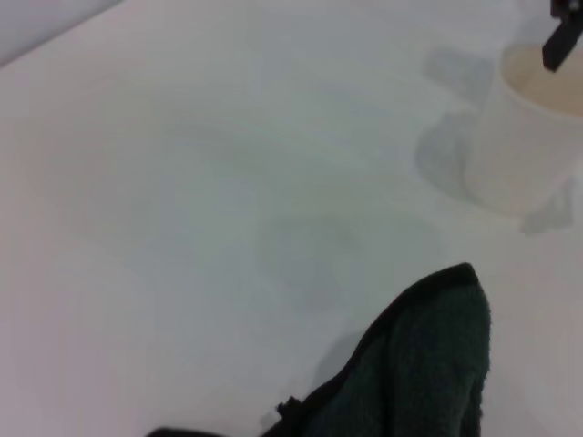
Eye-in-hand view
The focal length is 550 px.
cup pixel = (525,146)
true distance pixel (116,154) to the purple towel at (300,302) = Not visible.
